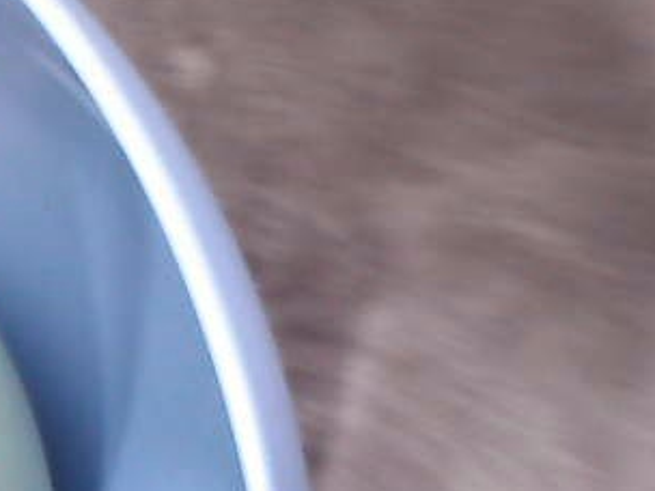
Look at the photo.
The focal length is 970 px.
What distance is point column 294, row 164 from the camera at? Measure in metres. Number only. 0.172
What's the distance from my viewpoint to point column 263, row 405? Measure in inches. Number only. 4.5
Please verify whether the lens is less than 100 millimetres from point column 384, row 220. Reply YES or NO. NO.
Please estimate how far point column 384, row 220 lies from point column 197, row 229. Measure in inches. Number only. 2.0
